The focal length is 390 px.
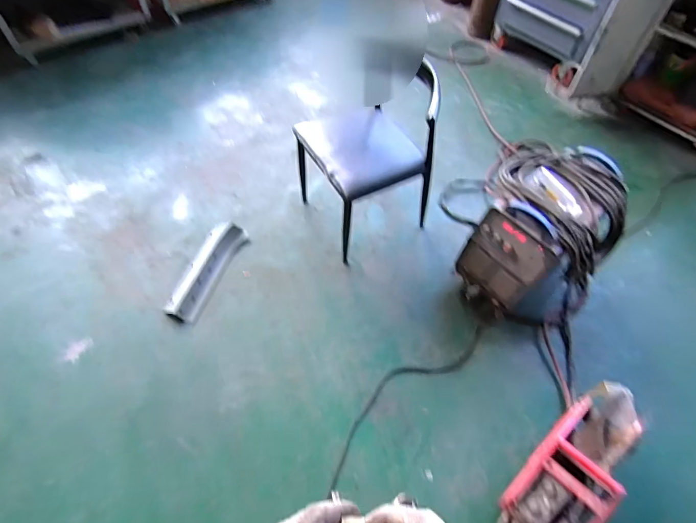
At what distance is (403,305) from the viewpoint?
1.693 m

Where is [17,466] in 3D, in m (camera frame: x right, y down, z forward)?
(-1.110, 0.687, 1.307)

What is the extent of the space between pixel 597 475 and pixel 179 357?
1432 mm

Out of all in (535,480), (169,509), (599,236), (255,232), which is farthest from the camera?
(255,232)

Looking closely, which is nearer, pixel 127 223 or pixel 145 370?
pixel 145 370

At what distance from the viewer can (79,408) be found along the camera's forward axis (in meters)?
1.415

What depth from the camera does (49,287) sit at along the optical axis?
69.40 inches

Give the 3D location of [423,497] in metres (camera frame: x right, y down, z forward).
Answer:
(0.251, 0.779, 1.288)

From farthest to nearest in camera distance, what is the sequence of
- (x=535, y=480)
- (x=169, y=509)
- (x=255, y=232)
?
(x=255, y=232)
(x=169, y=509)
(x=535, y=480)

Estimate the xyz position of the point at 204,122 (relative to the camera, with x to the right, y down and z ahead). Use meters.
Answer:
(-0.872, -0.841, 2.362)

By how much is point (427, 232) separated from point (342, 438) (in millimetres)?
996

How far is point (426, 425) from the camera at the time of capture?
4.638ft

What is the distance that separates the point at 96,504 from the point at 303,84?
2421mm

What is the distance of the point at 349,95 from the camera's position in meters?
2.629

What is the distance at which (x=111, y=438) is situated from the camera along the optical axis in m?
1.353

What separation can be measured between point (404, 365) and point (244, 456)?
2.195ft

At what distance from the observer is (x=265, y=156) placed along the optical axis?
2.185 metres

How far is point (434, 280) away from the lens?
1.734 m

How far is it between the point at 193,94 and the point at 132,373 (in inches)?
71.98

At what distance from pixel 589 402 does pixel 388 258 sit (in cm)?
93.7

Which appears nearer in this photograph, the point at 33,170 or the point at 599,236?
the point at 599,236

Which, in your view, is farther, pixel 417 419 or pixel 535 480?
pixel 417 419

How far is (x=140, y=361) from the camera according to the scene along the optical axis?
4.986 feet
